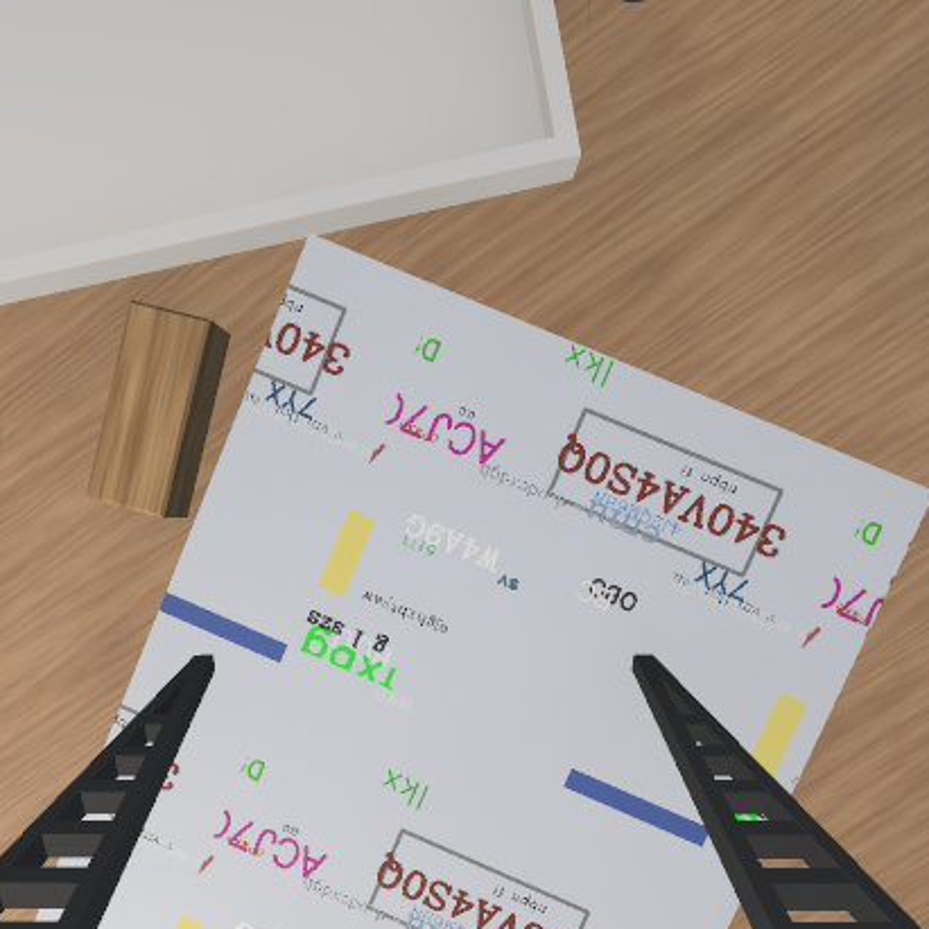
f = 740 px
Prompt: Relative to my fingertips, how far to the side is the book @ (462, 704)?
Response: Taken left-right from the claw, the book @ (462, 704) is located 10 mm to the right.

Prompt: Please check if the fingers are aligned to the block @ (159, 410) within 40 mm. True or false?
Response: false

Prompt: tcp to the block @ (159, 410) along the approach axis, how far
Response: Depth-wise, along the approach, the block @ (159, 410) lies in front of the fingers by 42 mm.

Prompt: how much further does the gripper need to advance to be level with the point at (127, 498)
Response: The gripper's remaining advance to be level with the point at (127, 498) is 34 mm.

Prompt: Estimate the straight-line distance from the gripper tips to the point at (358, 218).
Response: Straight-line range from the fingertips to the point at (358, 218): 125 mm.

